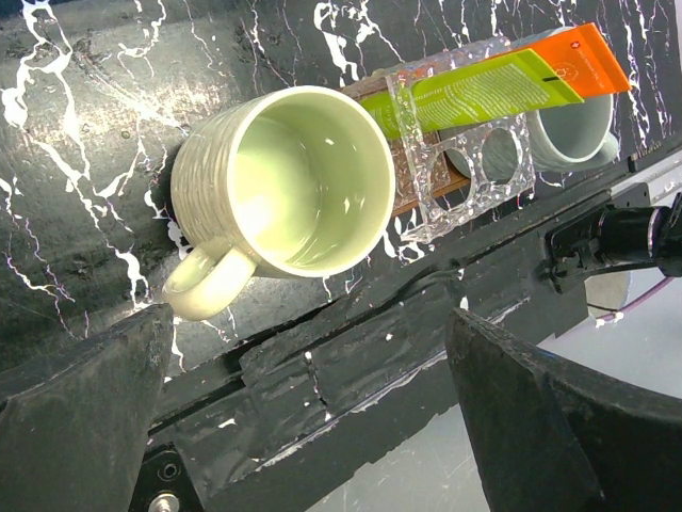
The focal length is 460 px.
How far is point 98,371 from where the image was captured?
9.6cm

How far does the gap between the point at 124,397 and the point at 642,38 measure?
693 mm

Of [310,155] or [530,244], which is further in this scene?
[530,244]

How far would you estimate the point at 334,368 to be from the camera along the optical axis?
1.211ft

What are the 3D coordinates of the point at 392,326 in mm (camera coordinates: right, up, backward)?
(44, -61, -399)

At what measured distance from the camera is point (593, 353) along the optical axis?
1.835 ft

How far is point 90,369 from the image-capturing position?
3.63 inches

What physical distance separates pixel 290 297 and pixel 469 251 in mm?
194

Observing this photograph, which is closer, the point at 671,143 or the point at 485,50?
the point at 485,50

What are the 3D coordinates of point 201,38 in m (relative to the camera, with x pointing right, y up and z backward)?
(-0.091, 0.142, -0.296)

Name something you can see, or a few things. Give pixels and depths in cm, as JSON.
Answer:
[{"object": "tubes", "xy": [484, 91], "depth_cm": 22.4}, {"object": "green mug", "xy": [298, 176], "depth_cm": 29.5}]

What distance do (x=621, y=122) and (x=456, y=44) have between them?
27.4 cm

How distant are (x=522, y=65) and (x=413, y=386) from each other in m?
0.29

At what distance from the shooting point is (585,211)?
537 mm

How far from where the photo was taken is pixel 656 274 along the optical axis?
0.62 m

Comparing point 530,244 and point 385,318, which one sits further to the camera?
point 530,244

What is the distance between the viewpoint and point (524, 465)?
0.318 feet

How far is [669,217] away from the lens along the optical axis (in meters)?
0.47
